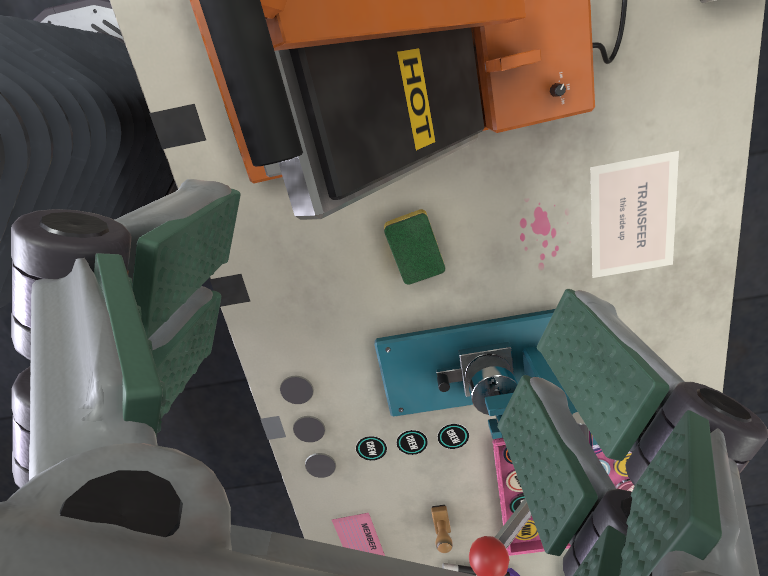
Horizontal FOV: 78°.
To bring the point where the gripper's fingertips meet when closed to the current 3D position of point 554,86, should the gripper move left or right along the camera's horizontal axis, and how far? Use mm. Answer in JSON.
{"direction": "right", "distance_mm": 192}

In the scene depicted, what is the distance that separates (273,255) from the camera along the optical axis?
71.4cm

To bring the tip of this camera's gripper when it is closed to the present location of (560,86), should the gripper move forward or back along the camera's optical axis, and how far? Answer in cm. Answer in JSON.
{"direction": "forward", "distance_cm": 39.7}

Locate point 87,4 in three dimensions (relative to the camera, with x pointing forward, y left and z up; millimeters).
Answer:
(1057, 664, 635)

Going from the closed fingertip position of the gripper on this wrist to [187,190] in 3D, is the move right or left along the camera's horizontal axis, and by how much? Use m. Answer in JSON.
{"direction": "left", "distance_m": 0.045}

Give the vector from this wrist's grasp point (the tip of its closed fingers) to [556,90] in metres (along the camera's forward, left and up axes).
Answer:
(0.398, -0.193, 0.233)

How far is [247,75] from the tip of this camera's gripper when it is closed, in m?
0.13

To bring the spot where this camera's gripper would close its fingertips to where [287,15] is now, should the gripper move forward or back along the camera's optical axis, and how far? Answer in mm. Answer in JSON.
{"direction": "forward", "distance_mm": 107}

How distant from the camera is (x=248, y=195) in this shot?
2.226ft

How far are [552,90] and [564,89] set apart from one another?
1.3cm

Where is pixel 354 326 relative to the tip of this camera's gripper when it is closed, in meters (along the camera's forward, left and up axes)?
(0.633, 0.047, -0.049)

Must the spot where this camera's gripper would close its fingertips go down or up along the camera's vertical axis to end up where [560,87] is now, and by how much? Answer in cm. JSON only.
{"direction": "up", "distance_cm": 23.6}

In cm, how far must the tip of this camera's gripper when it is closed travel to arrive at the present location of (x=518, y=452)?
5.2

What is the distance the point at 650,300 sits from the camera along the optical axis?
2.427 feet

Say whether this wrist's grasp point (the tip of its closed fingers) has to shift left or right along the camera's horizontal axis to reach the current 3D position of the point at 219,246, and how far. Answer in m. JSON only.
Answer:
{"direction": "left", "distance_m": 0.041}

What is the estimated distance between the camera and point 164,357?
0.331 feet

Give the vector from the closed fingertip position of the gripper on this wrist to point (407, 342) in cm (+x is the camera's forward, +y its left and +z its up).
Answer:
(62.1, -3.8, -7.4)

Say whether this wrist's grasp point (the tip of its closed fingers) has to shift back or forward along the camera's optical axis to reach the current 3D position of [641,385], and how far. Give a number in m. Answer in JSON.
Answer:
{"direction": "back", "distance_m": 0.034}
